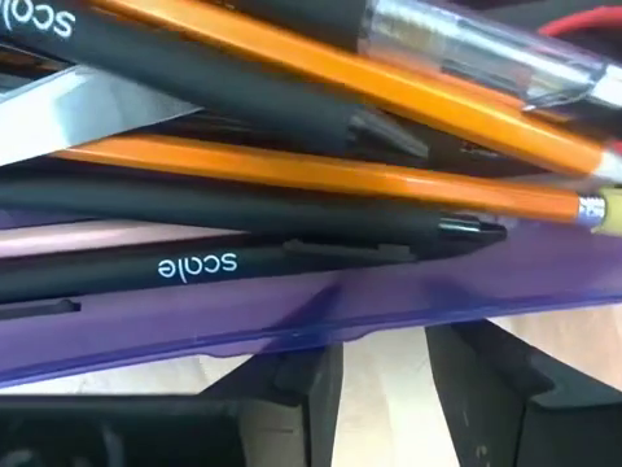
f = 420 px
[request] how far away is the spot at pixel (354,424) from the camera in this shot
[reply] About 11.5 centimetres
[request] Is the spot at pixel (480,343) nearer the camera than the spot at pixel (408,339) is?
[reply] Yes
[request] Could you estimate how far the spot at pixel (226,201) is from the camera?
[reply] About 8.6 centimetres
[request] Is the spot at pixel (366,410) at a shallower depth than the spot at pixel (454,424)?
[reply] No
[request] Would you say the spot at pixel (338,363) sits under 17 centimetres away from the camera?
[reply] Yes
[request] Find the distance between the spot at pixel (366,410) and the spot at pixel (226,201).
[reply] About 7.0 centimetres
